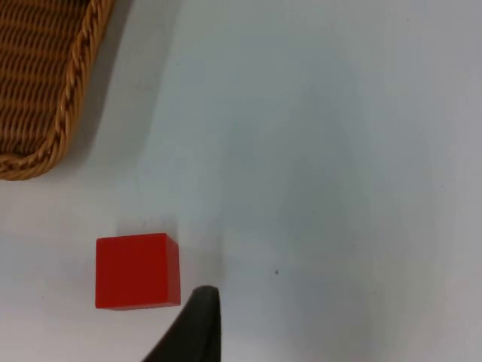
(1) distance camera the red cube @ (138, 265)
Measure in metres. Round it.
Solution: 0.31
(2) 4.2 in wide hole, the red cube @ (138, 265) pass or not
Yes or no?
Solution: yes
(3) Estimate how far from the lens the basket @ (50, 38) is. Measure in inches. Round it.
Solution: 16
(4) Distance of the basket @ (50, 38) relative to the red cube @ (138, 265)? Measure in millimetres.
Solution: 236
